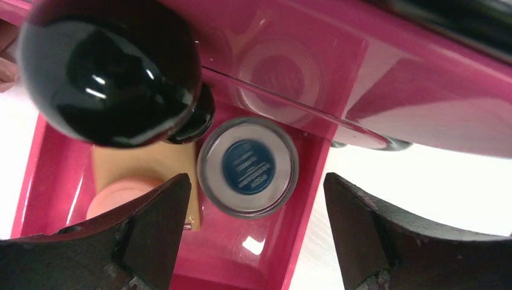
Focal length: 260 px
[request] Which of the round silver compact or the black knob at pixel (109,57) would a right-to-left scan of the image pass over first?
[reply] The round silver compact
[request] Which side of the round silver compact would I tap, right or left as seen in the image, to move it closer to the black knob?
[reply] Right
